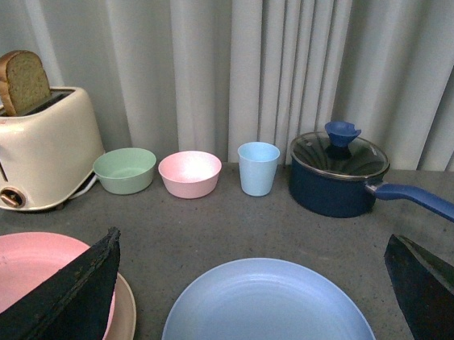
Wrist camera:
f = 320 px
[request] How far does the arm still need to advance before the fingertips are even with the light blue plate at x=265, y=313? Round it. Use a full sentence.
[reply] Only counting the approach direction, the light blue plate at x=265, y=313 is forward of the fingertip plane by 17 cm.
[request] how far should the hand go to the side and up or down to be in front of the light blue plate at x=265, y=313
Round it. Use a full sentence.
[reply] Along its own axes, the gripper should go toward the light blue plate at x=265, y=313 by 4 cm to the right and 27 cm down.
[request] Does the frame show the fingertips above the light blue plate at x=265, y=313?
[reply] Yes.
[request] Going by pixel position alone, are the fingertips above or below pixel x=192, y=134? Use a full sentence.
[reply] In the picture, the fingertips are below pixel x=192, y=134.
